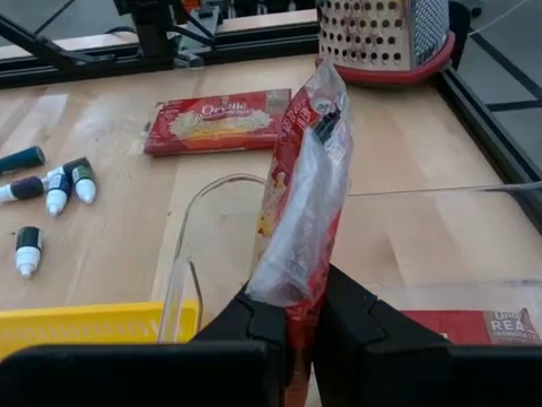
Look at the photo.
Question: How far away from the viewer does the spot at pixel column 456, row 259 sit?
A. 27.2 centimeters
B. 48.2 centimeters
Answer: A.

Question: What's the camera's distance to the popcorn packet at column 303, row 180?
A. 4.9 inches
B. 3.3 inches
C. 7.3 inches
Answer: B.

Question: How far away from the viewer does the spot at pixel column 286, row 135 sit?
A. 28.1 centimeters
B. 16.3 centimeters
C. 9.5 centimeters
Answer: C.

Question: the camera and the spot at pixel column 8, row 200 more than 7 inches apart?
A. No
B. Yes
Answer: B.

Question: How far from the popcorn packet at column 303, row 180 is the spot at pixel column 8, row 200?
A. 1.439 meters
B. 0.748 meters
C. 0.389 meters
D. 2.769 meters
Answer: C.

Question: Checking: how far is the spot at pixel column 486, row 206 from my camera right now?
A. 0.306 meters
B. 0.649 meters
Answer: A.

